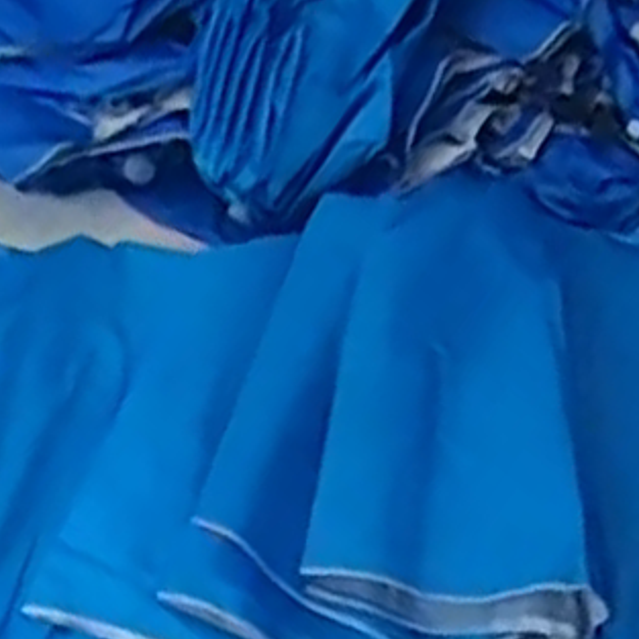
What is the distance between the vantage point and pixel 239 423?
586 millimetres

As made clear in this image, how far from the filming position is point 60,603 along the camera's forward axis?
0.52 metres

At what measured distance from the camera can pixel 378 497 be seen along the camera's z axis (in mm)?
564

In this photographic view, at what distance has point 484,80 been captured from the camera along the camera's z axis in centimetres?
79.6

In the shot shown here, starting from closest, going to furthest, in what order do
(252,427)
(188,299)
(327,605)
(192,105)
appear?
(327,605) < (252,427) < (188,299) < (192,105)

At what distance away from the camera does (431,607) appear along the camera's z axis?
0.53 meters

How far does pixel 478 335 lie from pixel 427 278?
38 mm

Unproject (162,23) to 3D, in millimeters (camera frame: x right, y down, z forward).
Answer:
(-102, -191, 838)

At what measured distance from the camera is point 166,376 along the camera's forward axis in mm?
602

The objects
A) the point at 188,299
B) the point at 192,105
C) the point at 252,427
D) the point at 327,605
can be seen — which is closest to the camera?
the point at 327,605

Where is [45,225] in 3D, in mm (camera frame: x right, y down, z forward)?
(-183, -63, 867)

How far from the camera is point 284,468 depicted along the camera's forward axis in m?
0.57

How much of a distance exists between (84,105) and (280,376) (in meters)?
0.31

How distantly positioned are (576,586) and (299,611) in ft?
0.37

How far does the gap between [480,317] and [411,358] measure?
0.04 m

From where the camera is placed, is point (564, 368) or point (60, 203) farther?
point (60, 203)

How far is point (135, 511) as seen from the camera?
1.799ft

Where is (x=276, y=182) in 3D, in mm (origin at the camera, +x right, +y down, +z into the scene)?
(-26, -81, 771)

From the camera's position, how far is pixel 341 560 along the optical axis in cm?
53.5

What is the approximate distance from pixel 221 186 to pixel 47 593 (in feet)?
1.11

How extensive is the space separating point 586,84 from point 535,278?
192mm

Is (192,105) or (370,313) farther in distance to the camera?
(192,105)

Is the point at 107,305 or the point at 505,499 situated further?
the point at 107,305
